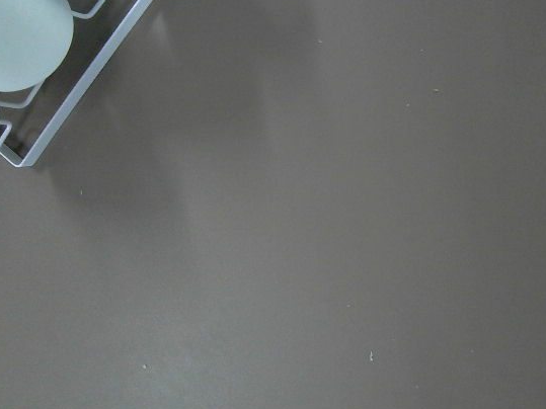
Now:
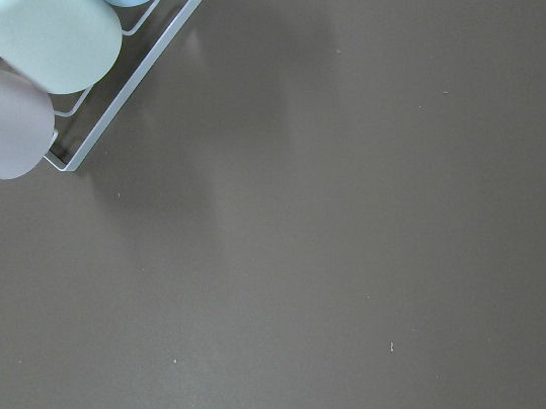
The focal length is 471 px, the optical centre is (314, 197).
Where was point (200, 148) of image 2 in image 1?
[168, 144]
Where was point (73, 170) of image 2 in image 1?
[30, 165]
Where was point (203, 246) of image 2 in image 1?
[172, 249]
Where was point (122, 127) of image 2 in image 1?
[82, 119]
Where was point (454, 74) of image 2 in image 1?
[444, 70]
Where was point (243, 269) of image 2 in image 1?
[215, 274]
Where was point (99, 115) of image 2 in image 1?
[57, 106]
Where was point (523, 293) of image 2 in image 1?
[508, 304]
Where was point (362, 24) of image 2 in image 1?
[345, 12]
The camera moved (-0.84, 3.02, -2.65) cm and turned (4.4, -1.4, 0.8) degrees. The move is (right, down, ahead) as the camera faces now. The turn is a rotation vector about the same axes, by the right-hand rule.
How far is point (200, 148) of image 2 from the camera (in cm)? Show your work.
Same point in image 1: (168, 144)
Lens distortion: small
Corrected for the turn = (168, 144) rotated by (-4.4, 1.4, -0.8) degrees = (181, 183)
Parallax in y = 183 - 148 = 35 px
Pixels from centre = 183 - 197 = -14 px
Depth = (focal length * move down - pixels from centre * move ahead) / parallax = (471 * 3.02 - (-14) * (-2.65)) / 35 = (1422.42 - 37.1) / 35 = 1385.32 / 35 = 39.6 cm
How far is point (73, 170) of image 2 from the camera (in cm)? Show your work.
Same point in image 1: (30, 165)
Lens distortion: small
Corrected for the turn = (30, 165) rotated by (-4.4, 1.4, -0.8) degrees = (46, 205)
Parallax in y = 205 - 170 = 35 px
Pixels from centre = 205 - 197 = 8 px
Depth = (focal length * move down - pixels from centre * move ahead) / parallax = (471 * 3.02 - 8 * (-2.65)) / 35 = (1422.42 - (-21.2)) / 35 = 1443.62 / 35 = 41.2 cm
